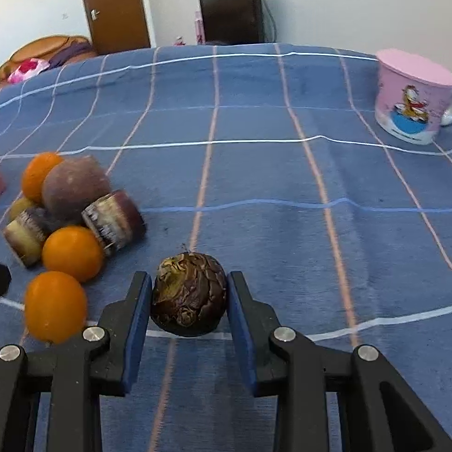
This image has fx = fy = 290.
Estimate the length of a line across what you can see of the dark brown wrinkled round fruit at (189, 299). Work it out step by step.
Physical span ≈ 3.5 cm
Edge pixels: (185, 336), (195, 252)
Apparent span = sqrt((195 - 185)^2 + (336 - 252)^2) = 85 px
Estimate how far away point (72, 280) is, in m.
0.131
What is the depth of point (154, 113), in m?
0.337
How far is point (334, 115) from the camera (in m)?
0.285
